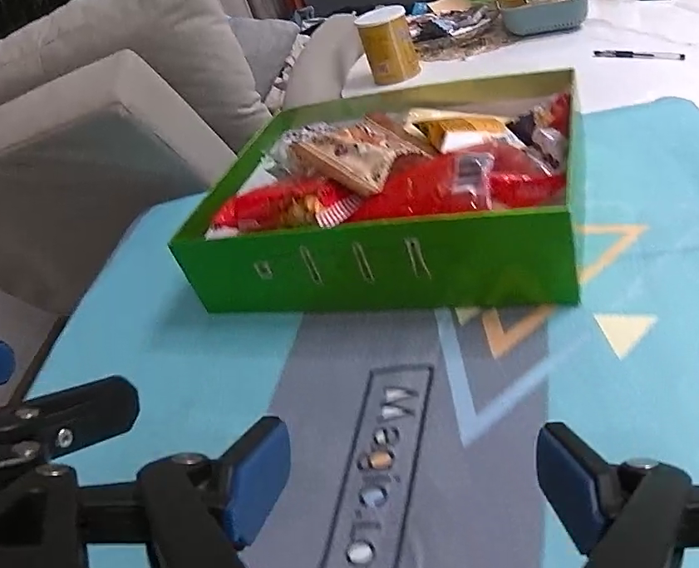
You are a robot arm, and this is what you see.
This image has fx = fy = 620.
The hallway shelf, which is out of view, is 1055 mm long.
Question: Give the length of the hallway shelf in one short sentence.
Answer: The hallway shelf is 1055 mm long.

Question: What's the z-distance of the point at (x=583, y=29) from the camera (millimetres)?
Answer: Somewhere near 963 millimeters.

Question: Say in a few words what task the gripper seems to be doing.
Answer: Picking packaged snacks from a box

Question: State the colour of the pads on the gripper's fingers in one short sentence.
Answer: The pads on the gripper's fingers are blue.

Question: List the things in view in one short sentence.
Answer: In view are an open box of wrapped packets, a patterned tablecloth, a can, a pen, a basket, a sofa and a gripper.

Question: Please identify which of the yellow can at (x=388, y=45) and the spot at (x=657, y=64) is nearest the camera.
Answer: The spot at (x=657, y=64) is nearer.

